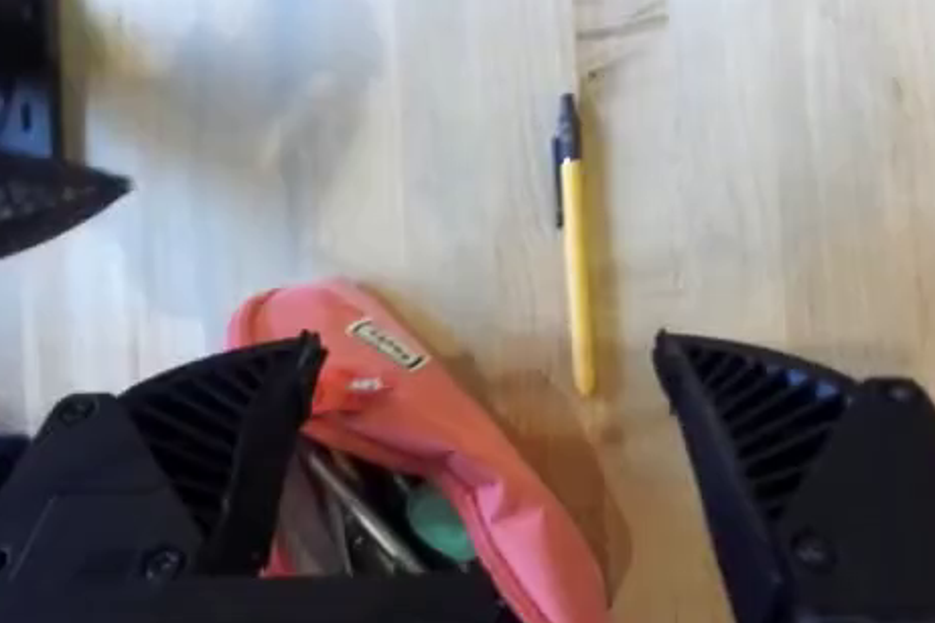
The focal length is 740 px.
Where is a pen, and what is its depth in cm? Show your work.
Position in the image: (566, 147)
Endpoints: (564, 96), (582, 394)
Size in pixels = √((582 − 564)² + (394 − 96)²) = 299 px
True size ≈ 14.5 cm
Depth = focal length × true size ÷ size in pixels = 740 × 14.5 ÷ 299 = 35.9 cm
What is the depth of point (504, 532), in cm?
29.4
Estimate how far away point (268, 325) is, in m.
0.331
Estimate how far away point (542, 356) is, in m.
0.369
